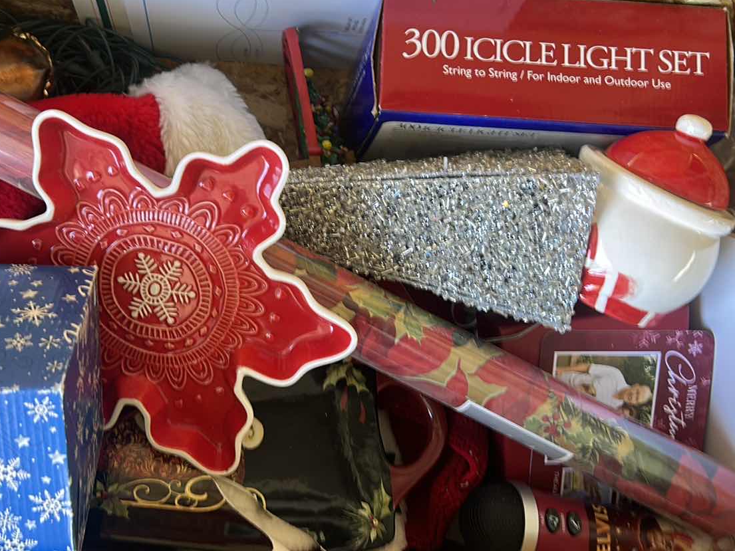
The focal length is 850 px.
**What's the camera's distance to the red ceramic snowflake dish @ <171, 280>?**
0.476 m

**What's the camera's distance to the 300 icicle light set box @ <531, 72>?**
0.543 m

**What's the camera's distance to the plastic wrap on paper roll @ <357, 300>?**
0.509 m

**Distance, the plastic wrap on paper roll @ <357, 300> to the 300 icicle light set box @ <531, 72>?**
0.188 m

